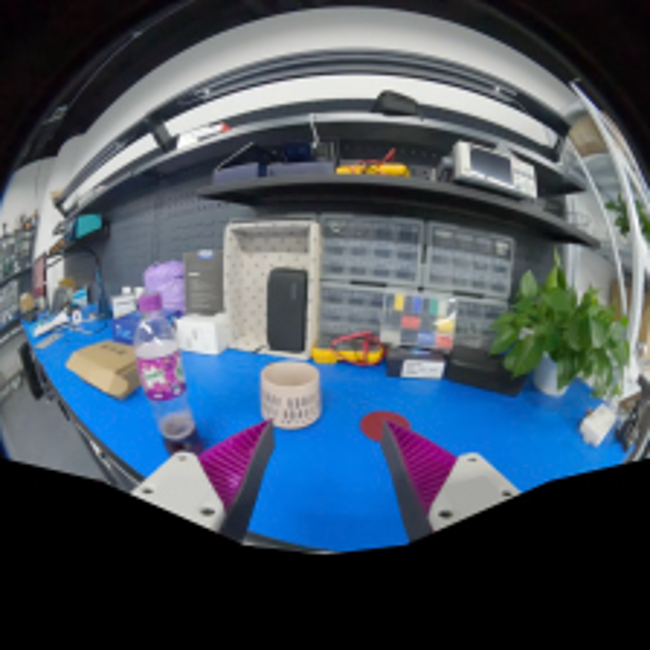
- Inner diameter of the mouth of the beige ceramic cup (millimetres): 87
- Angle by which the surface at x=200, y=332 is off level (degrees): 88
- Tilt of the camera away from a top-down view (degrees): 73
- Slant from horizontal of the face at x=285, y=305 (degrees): 89
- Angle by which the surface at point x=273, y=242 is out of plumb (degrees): 0
